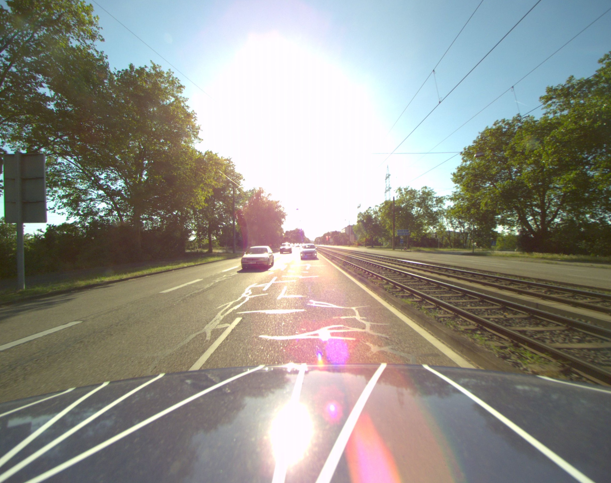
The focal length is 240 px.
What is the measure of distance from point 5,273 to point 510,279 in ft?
75.5

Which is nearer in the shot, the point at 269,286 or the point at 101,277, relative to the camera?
the point at 269,286

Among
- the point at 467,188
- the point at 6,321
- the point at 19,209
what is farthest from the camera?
the point at 467,188

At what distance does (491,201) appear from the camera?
27.7 meters

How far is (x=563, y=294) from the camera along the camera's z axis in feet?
22.8

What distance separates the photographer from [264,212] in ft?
203

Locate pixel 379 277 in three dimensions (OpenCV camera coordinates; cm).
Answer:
(355, 173, 1133)

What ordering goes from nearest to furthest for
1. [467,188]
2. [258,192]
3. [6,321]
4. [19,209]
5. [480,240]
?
1. [6,321]
2. [19,209]
3. [467,188]
4. [258,192]
5. [480,240]

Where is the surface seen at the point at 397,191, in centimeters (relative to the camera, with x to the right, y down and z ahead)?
(2120, -1140, 5464)

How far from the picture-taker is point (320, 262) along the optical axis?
20.1 metres

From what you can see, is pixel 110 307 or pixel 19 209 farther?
pixel 19 209

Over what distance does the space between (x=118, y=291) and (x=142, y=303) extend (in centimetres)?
319

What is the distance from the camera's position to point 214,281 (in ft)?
35.3

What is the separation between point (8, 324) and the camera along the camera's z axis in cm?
540

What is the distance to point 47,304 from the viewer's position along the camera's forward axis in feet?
23.5

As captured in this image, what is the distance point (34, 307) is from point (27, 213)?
11.3ft

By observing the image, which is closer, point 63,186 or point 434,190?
point 63,186

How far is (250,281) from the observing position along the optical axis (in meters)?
10.6

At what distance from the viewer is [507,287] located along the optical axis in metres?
8.74

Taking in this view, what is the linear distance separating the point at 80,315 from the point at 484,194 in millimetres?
33477

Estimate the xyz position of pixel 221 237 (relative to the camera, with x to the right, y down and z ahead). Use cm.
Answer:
(-1508, -70, 4229)

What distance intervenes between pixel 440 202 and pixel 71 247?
5867cm

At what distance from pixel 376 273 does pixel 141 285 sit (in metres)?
11.3
